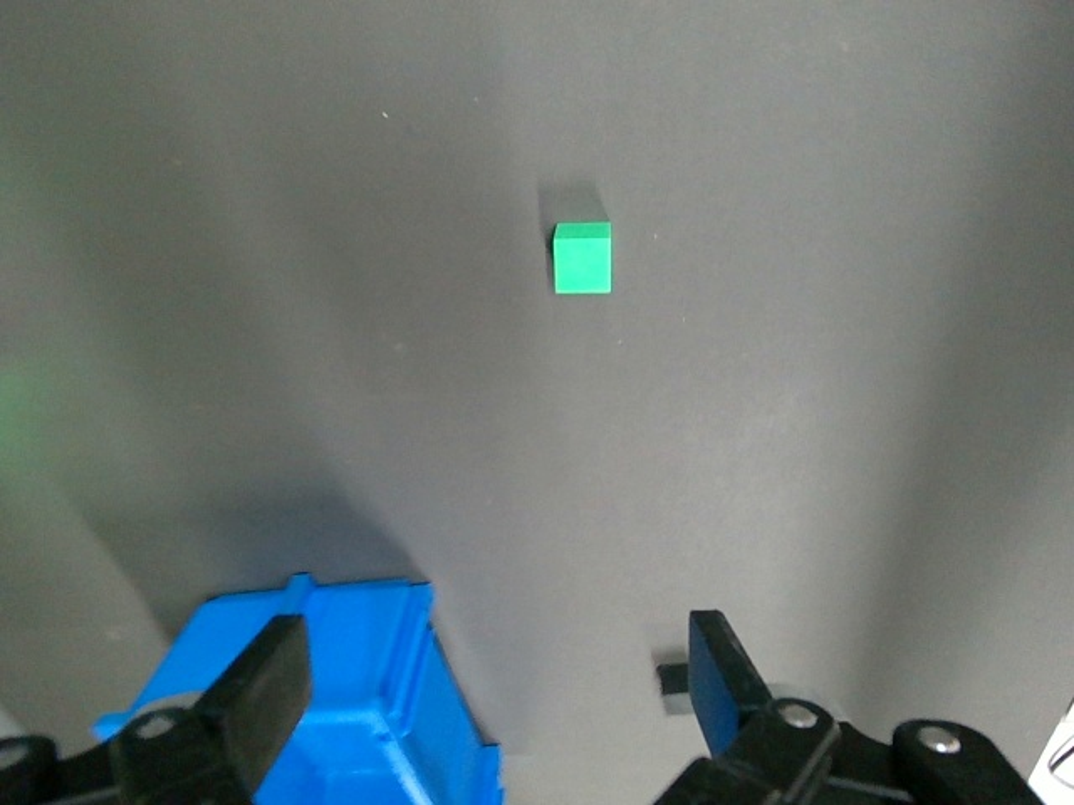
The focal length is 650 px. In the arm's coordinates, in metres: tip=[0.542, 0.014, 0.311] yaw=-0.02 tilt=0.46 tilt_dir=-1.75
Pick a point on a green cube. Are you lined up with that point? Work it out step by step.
Green cube: pixel (579, 244)
Where the gripper would land: (559, 273)
Error right in the image ≈ 0.013 m
Error up in the image ≈ 0.019 m
Image right, in the arm's axes = (cos(yaw), sin(yaw)) = (cos(-0.02), sin(-0.02)) = (1.000, -0.020)
Image up, in the arm's axes = (-sin(yaw), cos(yaw)) = (0.020, 1.000)
Move = error right × image right + error up × image up = 0.013 × (1.000, -0.020) + 0.019 × (0.020, 1.000) = (0.013, 0.019) m
Goal = tip + move = (0.542, 0.014) + (0.013, 0.019) = (0.555, 0.033) m
Distance to move = √(0.013² + 0.019²) = 0.023 m
Lined up (within 0.02 m)? 0.023 ≥ 0.02, so no
